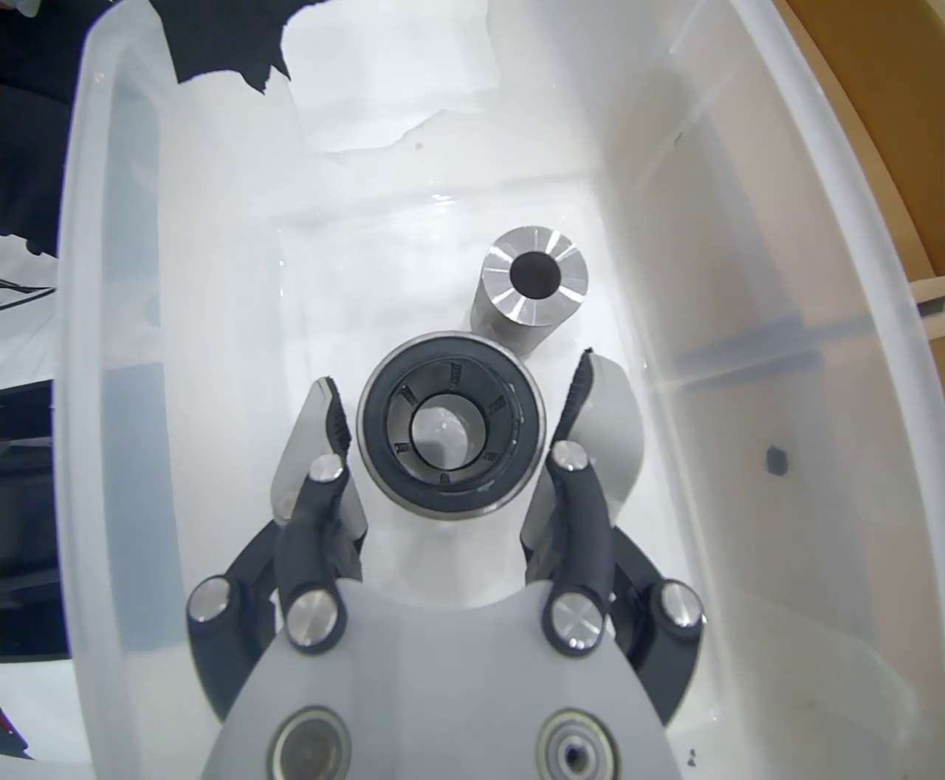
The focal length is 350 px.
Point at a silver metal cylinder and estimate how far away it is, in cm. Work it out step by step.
Pixel: (532, 296)
Edge pixels: (482, 265), (574, 311)
Size in the image = sqrt((574 - 482)^2 + (311 - 265)^2) = 103 px
Actual size ≈ 3.6 cm
Distance from the camera = focal length * actual size / size in the image = 350 * 3.6 / 103 = 12.2 cm
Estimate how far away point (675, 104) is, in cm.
12.6
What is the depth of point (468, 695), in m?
0.048
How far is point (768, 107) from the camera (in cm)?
9.3
